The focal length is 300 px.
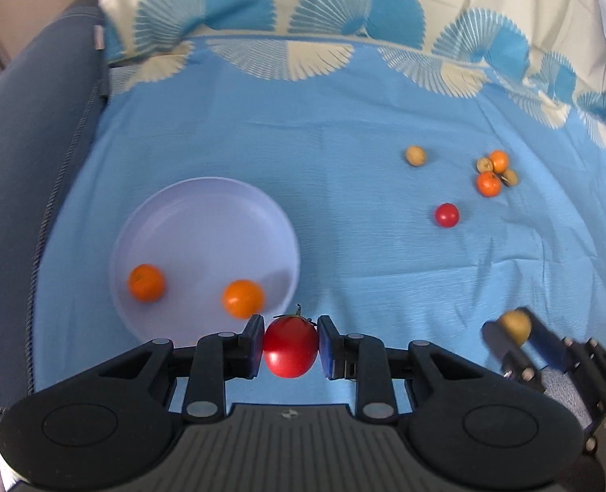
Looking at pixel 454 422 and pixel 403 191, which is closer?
pixel 454 422

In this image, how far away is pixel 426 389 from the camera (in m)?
0.07

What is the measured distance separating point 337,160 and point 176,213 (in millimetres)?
204

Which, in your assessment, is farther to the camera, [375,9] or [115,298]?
[375,9]

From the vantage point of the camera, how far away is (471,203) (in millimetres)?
358

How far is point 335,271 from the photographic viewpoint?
0.31 m

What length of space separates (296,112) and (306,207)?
0.501 ft

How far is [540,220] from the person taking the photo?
358 mm

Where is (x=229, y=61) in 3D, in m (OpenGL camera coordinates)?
(-0.118, 0.305, -0.416)

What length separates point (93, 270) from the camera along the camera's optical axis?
274mm

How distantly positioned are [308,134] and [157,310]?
282mm

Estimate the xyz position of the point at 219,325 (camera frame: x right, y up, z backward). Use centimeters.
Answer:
(-7.9, -7.5, -27.2)

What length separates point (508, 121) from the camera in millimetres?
430

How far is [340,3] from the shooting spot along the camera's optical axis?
1.303 ft

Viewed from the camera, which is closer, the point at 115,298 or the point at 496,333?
the point at 496,333

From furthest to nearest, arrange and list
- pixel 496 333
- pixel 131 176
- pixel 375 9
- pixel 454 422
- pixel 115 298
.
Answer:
pixel 375 9 → pixel 131 176 → pixel 115 298 → pixel 496 333 → pixel 454 422

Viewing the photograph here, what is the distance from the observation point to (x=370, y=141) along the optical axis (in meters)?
0.38

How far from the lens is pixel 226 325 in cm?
27.2

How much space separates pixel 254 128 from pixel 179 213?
0.15 m

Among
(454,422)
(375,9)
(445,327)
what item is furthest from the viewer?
(375,9)

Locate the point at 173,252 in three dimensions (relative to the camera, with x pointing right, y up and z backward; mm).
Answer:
(-136, -6, -295)

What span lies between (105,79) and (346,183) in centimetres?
46.2

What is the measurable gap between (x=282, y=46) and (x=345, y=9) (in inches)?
5.53
